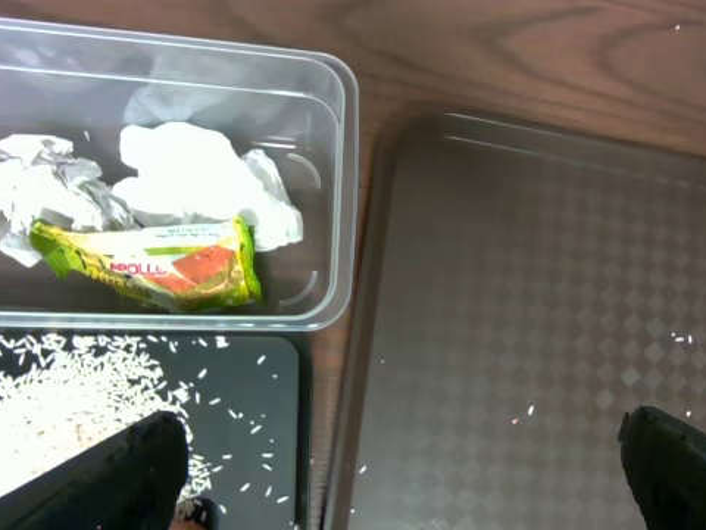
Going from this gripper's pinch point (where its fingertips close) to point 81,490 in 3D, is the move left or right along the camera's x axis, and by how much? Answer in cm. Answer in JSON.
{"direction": "left", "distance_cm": 4.6}

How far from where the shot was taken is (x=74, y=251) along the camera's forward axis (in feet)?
0.879

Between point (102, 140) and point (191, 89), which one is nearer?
point (191, 89)

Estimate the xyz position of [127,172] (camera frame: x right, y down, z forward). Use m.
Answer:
(-0.141, -0.058, 0.316)

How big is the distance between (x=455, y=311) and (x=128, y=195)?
0.210 metres

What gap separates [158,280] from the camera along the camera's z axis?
27.5 cm

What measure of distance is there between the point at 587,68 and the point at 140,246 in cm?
33.3

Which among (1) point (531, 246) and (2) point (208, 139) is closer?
(2) point (208, 139)

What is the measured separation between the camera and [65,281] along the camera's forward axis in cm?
30.5

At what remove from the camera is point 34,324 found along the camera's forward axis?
0.927 feet

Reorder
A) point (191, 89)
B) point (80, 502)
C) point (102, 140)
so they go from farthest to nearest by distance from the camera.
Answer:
point (102, 140) → point (191, 89) → point (80, 502)

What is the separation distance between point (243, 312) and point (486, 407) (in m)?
0.167

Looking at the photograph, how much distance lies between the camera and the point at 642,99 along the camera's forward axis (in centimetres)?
34.5

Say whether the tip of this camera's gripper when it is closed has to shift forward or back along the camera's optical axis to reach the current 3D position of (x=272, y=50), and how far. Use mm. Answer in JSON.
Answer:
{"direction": "forward", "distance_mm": 135}

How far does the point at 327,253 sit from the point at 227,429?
123 mm

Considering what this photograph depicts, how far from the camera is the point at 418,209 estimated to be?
323 millimetres

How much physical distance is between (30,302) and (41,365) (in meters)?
0.039

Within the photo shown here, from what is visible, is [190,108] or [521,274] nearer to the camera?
[190,108]

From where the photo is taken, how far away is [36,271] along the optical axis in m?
0.306

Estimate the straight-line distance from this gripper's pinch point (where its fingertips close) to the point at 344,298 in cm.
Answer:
12.0

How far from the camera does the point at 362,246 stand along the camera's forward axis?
316 millimetres

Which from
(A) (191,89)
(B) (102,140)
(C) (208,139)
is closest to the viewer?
(A) (191,89)

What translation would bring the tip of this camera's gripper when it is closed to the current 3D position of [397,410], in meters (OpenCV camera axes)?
(0.020, 0.058, 0.208)

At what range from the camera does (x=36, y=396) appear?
0.293 metres

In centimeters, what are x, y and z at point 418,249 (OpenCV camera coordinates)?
(4.5, -1.0, 31.9)

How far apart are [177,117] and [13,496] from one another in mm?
277

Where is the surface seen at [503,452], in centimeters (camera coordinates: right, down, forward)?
(9.8, 12.2, 30.1)
